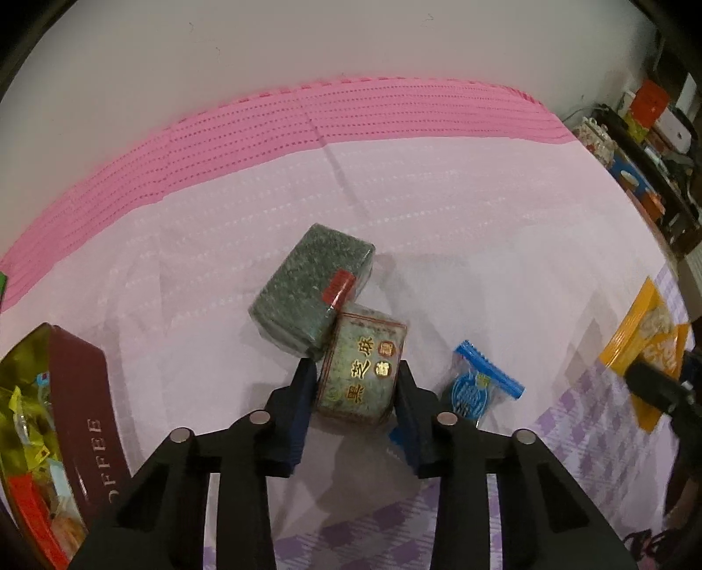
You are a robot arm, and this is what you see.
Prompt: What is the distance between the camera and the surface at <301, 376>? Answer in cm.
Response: 10.2 cm

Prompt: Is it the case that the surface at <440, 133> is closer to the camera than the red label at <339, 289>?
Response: no

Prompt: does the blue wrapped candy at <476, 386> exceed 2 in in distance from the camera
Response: yes

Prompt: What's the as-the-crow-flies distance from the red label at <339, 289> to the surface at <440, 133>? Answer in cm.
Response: 22.1 cm

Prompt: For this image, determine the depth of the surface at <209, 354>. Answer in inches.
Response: 5.0 in

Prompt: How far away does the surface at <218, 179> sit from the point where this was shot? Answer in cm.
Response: 18.4 cm

